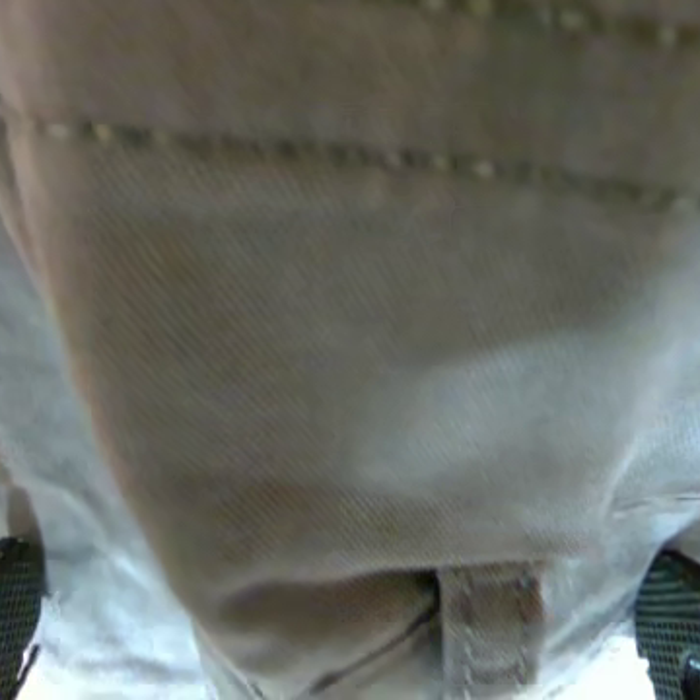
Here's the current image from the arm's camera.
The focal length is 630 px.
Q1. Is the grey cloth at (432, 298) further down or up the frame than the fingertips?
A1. up

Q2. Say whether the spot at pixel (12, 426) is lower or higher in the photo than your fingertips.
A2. higher

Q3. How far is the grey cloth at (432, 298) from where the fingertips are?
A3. 4.5 cm

